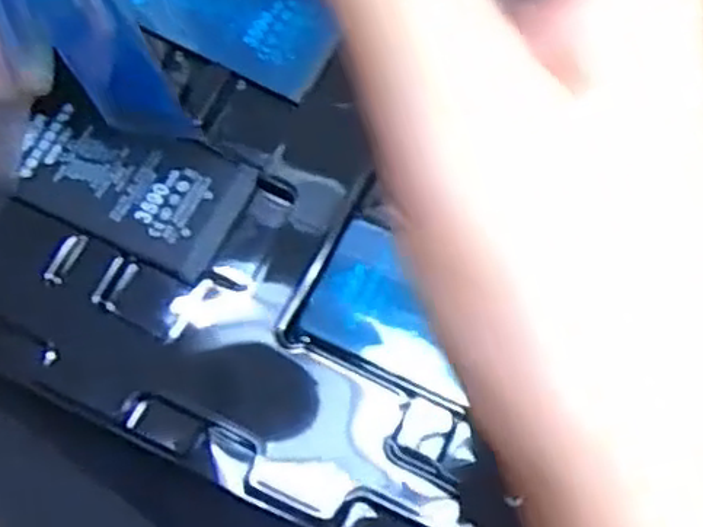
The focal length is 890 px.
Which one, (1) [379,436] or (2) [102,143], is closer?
(1) [379,436]

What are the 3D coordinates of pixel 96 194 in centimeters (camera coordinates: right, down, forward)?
(-8.5, -2.4, 31.7)

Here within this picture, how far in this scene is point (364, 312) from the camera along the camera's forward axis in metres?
0.299

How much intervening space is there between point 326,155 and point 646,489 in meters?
0.204

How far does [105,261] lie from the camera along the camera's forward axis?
0.312 m

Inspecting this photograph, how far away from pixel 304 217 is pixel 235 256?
27mm

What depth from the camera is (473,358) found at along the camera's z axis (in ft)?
0.417

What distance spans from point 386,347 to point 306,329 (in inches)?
1.06

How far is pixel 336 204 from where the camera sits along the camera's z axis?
310 millimetres

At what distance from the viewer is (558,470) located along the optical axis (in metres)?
0.130

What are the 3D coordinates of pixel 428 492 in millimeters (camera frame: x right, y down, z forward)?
(25, 72, 281)

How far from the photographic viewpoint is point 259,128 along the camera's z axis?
0.320 metres

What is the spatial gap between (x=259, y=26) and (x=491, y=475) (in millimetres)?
177

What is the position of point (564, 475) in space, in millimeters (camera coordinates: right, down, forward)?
(31, 31, 130)

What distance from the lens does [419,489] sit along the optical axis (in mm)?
282

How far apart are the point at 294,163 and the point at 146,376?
0.085m

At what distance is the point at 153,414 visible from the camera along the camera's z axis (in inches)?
11.56

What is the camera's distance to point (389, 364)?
0.295 m

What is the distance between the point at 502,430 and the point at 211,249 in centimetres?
19.5

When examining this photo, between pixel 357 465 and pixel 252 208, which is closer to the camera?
pixel 357 465
